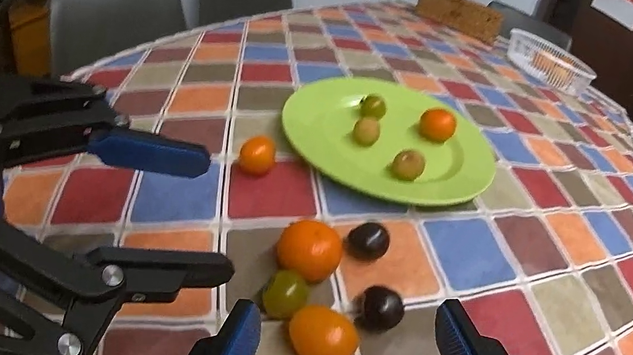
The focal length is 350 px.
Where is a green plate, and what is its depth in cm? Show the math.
Location: (321, 112)
Opposite edges: (284, 106), (493, 176)
Apparent size = sqrt((493 - 284)^2 + (176 - 106)^2) = 220 px
Physical size ≈ 21.5 cm
Depth = focal length * physical size / apparent size = 350 * 21.5 / 220 = 34.2 cm
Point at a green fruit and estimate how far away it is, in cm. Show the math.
Location: (284, 294)
Opposite edges: (270, 279), (297, 310)
Apparent size = sqrt((297 - 270)^2 + (310 - 279)^2) = 41 px
Physical size ≈ 2.3 cm
Depth = focal length * physical size / apparent size = 350 * 2.3 / 41 = 19.6 cm
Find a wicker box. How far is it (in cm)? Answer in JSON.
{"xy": [438, 5], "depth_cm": 86.5}
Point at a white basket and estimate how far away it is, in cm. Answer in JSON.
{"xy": [530, 54], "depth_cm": 71.3}
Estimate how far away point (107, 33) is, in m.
0.63
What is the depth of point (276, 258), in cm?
22.9
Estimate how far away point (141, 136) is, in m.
0.14
